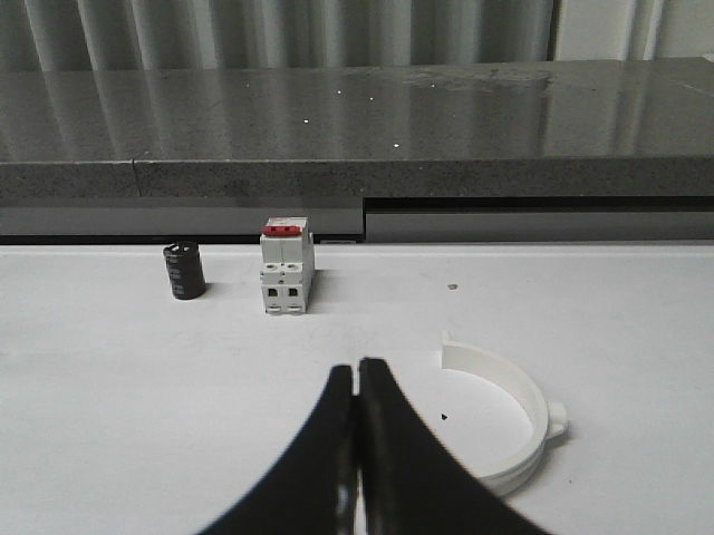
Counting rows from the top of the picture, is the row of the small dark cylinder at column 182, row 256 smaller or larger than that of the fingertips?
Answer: smaller
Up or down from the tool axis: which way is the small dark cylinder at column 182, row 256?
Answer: down
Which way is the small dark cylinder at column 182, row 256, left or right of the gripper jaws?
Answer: left
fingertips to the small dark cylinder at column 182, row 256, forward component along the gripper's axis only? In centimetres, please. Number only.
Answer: 35.2
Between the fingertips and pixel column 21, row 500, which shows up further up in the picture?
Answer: the fingertips
